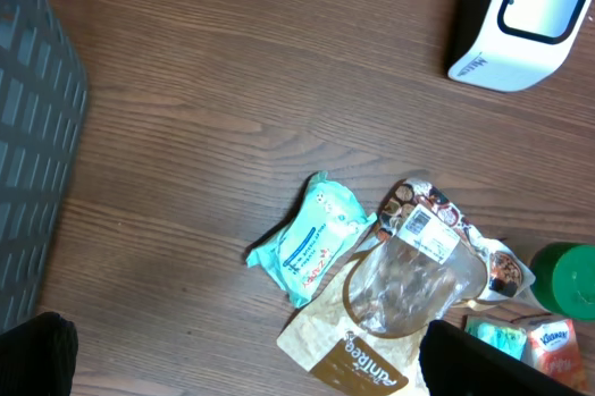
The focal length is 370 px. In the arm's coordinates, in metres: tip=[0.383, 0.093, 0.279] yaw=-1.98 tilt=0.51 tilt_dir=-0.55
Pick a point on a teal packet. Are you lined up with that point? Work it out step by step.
Teal packet: pixel (298, 253)
Going straight down, the gripper lands at: (222, 251)
Error right in the image ≈ 0.070 m
Error up in the image ≈ 0.001 m
Image right, in the arm's axes = (cos(yaw), sin(yaw)) = (cos(-1.98), sin(-1.98)) = (-0.398, -0.917)
Image up, in the arm's axes = (-sin(yaw), cos(yaw)) = (0.917, -0.398)
Move = error right · image right + error up · image up = 0.070 · (-0.398, -0.917) + 0.001 · (0.917, -0.398) = (-0.027, -0.065) m
Target = tip + move = (0.383, 0.093) + (-0.027, -0.065) = (0.356, 0.028) m
Distance to move = √((-0.027)² + (-0.065)²) = 0.070 m
Lined up (within 0.02 m)? 0.070 ≥ 0.02, so no
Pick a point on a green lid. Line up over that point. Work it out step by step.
Green lid: pixel (570, 264)
Going straight down, the gripper lands at: (222, 251)
Error right in the image ≈ 0.297 m
Error up in the image ≈ -0.003 m
Image right, in the arm's axes = (cos(yaw), sin(yaw)) = (cos(-1.98), sin(-1.98)) = (-0.398, -0.917)
Image up, in the arm's axes = (-sin(yaw), cos(yaw)) = (0.917, -0.398)
Move = error right · image right + error up · image up = 0.297 · (-0.398, -0.917) + (-0.003) · (0.917, -0.398) = (-0.121, -0.271) m
Target = tip + move = (0.383, 0.093) + (-0.121, -0.271) = (0.262, -0.178) m
Distance to move = √((-0.121)² + (-0.271)²) = 0.297 m
Already lined up (within 0.02 m)? 0.297 ≥ 0.02, so no
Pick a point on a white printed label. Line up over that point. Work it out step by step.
White printed label: pixel (424, 232)
Going straight down, the gripper lands at: (222, 251)
Error right in the image ≈ 0.192 m
Error up in the image ≈ 0.023 m
Image right, in the arm's axes = (cos(yaw), sin(yaw)) = (cos(-1.98), sin(-1.98)) = (-0.398, -0.917)
Image up, in the arm's axes = (-sin(yaw), cos(yaw)) = (0.917, -0.398)
Move = error right · image right + error up · image up = 0.192 · (-0.398, -0.917) + 0.023 · (0.917, -0.398) = (-0.055, -0.185) m
Target = tip + move = (0.383, 0.093) + (-0.055, -0.185) = (0.328, -0.092) m
Distance to move = √((-0.055)² + (-0.185)²) = 0.193 m
Already lined up (within 0.02 m)? 0.193 ≥ 0.02, so no
